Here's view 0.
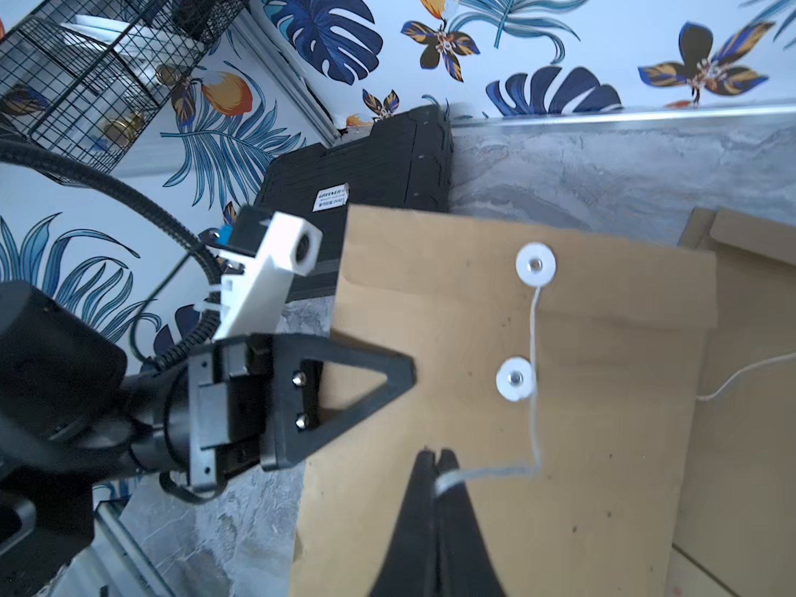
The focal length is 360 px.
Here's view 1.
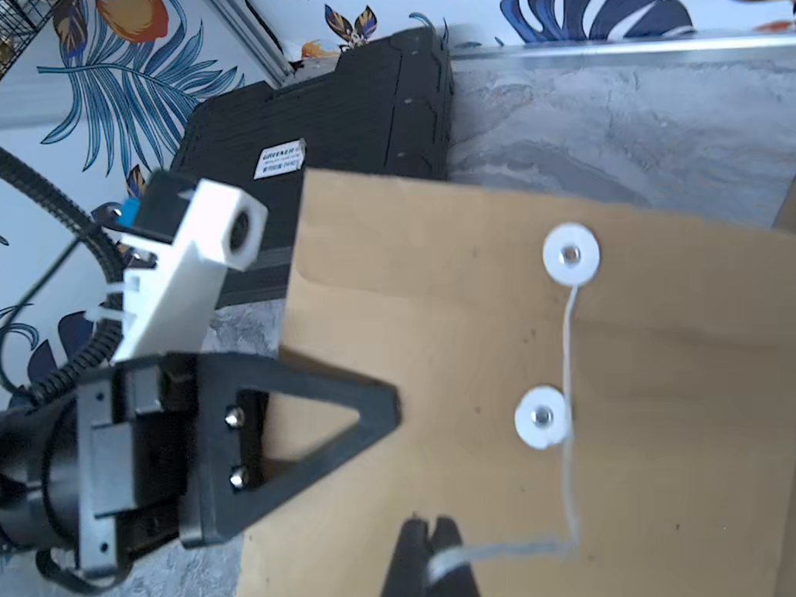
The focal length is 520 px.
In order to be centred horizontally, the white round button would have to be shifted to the left.
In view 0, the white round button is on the right.
